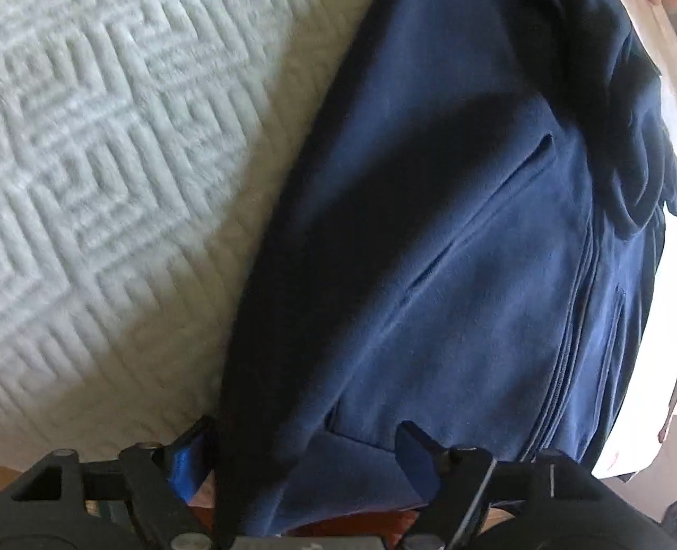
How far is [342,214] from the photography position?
6.19 inches

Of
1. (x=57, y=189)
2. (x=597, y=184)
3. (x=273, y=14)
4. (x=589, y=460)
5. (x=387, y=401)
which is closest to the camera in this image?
(x=57, y=189)

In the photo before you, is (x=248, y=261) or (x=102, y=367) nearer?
(x=102, y=367)

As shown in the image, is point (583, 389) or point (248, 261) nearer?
point (248, 261)

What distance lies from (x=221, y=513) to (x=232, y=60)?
180 mm

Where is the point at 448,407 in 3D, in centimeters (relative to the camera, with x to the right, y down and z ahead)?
(6.4, 7.4, 21.0)

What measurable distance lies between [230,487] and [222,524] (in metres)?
0.018

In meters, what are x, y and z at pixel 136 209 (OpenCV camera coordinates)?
(-0.070, -0.025, 0.124)

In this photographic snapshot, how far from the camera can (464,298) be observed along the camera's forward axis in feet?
0.680

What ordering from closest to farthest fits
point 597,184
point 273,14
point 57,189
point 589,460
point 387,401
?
point 57,189 < point 273,14 < point 387,401 < point 597,184 < point 589,460

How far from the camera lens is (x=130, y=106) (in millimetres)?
119

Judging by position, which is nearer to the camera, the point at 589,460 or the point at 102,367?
the point at 102,367

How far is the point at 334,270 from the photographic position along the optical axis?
15.4cm

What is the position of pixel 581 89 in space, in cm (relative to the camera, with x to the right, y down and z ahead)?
(19.2, -15.2, 24.1)

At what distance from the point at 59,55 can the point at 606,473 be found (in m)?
0.819

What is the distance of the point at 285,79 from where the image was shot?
15.0 centimetres

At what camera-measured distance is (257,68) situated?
0.471 feet

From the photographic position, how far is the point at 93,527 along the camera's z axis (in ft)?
0.159

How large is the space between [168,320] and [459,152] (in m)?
0.151

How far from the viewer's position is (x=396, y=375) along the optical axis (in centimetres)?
18.7

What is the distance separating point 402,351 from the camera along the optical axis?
189 mm

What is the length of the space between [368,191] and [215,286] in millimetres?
73

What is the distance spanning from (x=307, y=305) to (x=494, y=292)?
4.90 inches
